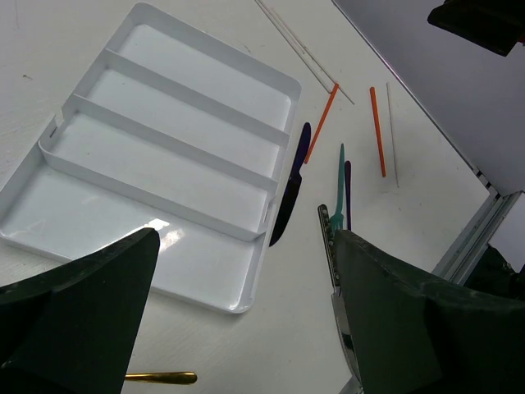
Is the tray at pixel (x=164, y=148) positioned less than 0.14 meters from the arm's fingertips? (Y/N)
N.
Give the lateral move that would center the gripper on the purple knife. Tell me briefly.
Around 0.054 meters to the right.
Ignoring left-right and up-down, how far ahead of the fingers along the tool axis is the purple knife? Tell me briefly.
Roughly 0.216 meters.
